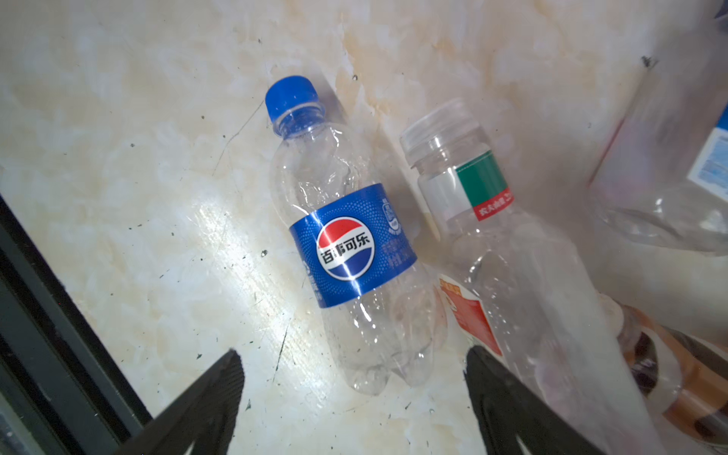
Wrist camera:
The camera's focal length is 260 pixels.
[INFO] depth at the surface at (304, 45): 0.17 metres
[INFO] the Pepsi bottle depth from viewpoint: 0.11 metres
